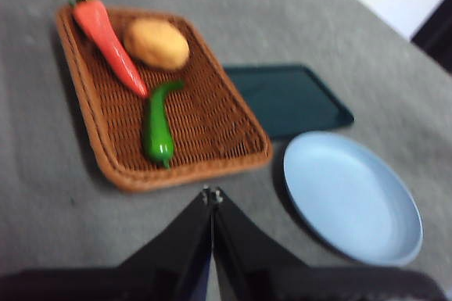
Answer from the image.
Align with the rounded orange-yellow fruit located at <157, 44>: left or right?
Left.
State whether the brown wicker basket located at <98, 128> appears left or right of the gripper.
Left.
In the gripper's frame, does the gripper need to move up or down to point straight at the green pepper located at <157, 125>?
Down.
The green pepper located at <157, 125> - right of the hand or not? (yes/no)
No.
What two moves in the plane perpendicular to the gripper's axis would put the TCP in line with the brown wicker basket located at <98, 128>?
Left: 10.9 cm; down: 4.7 cm.
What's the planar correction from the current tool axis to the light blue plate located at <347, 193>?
Right: 18.5 cm; down: 18.3 cm.
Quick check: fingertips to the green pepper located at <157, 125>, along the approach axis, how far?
25.7 cm.
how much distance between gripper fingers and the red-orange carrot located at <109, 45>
35.3 cm.
